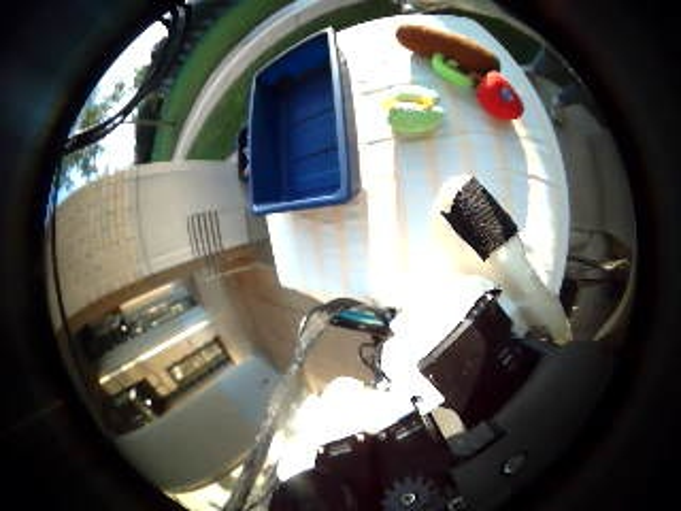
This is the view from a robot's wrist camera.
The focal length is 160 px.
Input: How far from the blue container at (299, 118) is the yellow-green toy at (416, 113)? Round it. Use a full sentence.
Output: The 3D distance between the yellow-green toy at (416, 113) and the blue container at (299, 118) comes to 28 cm.
Input: Estimate the distance between the camera and the white-covered table at (394, 213). Round it. Use a full sentence.
Output: The estimated depth of the white-covered table at (394, 213) from the camera is 28 cm.
Input: How far off is the white-covered table at (394, 213) from pixel (354, 360)? Round it. Use a full sentence.
Output: The direct distance between pixel (354, 360) and the white-covered table at (394, 213) works out to 180 cm.
Input: Kindly provide the distance between pixel (252, 224) and pixel (316, 382). Round it. Use a full sentence.
Output: The actual distance between pixel (252, 224) and pixel (316, 382) is close to 256 cm.
Input: Based on this photo, what's the distance between pixel (433, 158) and pixel (409, 211)? Round it. Use a full sentence.
Output: The segment joining pixel (433, 158) and pixel (409, 211) has a length of 10 cm.
Input: Which sits further from the lens, the yellow-green toy at (416, 113) or pixel (316, 382)? Use a full sentence.
Output: Out of pixel (316, 382) and the yellow-green toy at (416, 113), the one further from the camera is pixel (316, 382).
